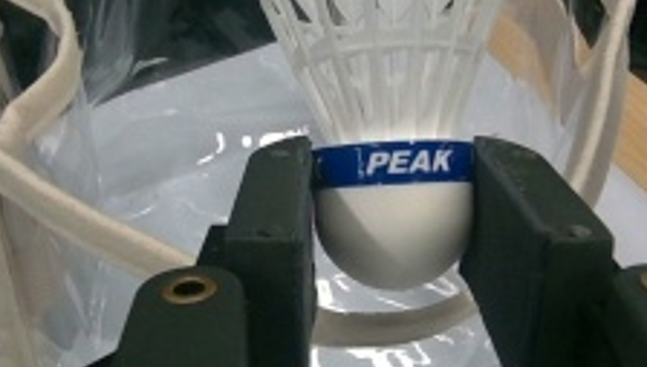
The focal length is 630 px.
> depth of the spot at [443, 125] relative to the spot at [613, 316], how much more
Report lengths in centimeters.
3.2 centimetres
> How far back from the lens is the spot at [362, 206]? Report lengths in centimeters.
9.9 centimetres
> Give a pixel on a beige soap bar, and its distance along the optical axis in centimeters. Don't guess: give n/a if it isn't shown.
n/a
